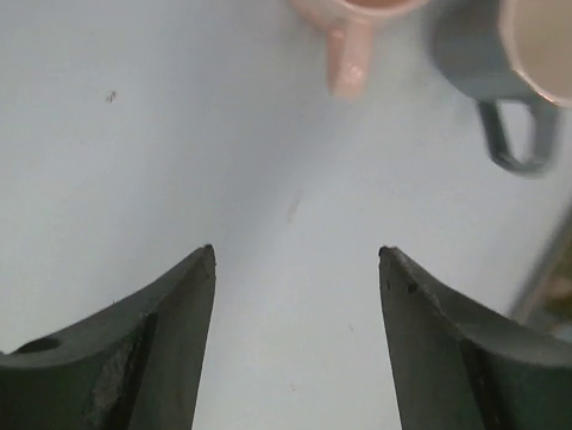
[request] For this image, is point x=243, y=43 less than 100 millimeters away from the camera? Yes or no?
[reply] no
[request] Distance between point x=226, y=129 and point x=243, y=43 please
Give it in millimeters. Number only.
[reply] 55
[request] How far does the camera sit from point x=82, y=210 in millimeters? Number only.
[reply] 311
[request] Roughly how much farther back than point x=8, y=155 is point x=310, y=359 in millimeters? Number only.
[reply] 48
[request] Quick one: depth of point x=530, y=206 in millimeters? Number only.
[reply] 334
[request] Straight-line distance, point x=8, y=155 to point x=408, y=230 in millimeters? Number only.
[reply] 271
